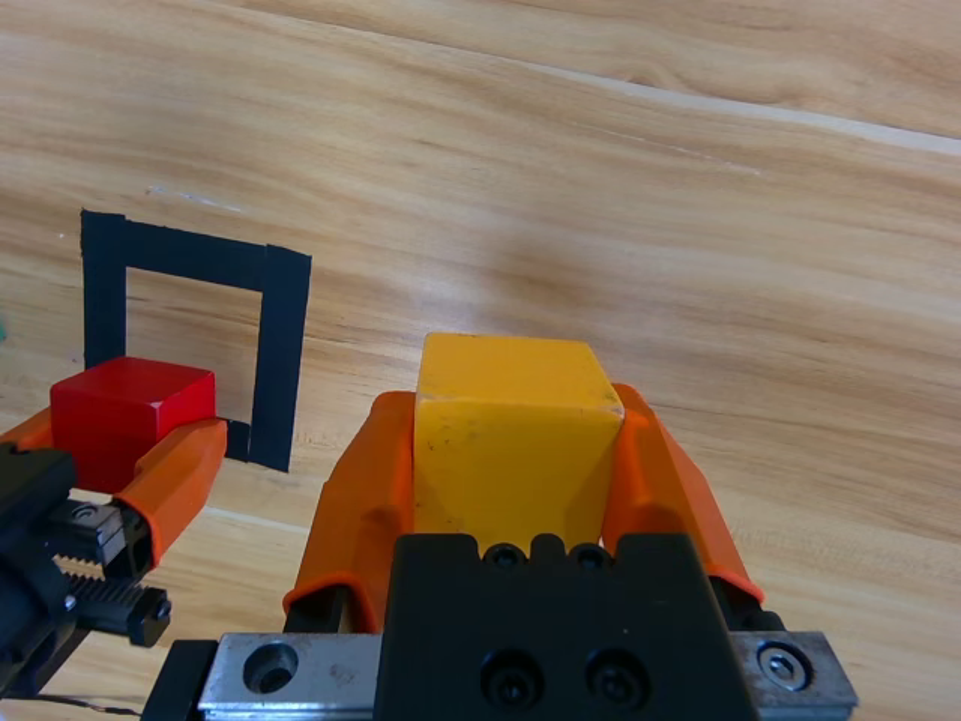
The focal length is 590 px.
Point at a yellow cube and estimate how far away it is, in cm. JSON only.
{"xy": [518, 416], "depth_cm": 12.0}
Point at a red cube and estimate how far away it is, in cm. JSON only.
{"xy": [111, 412], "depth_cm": 20.6}
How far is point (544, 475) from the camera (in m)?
0.126
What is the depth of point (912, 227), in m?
0.222
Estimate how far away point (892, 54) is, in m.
0.206
